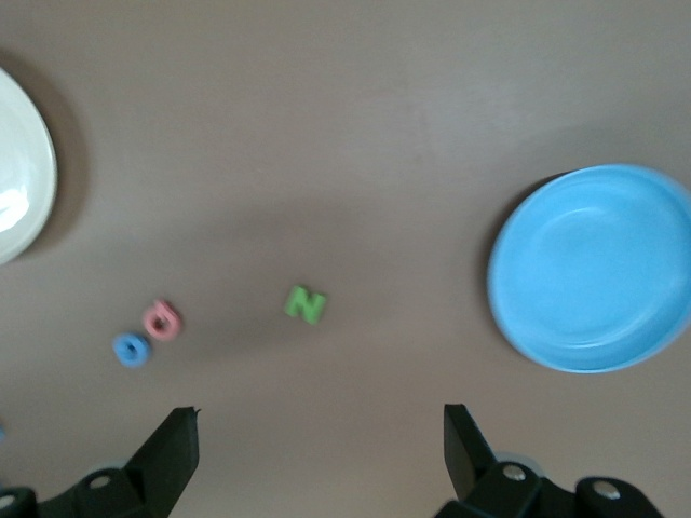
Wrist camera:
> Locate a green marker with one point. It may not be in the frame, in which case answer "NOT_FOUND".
NOT_FOUND
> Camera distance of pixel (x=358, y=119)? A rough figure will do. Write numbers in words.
Three hundred seventy-eight millimetres
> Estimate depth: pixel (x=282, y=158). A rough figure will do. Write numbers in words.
Three hundred eighty-seven millimetres
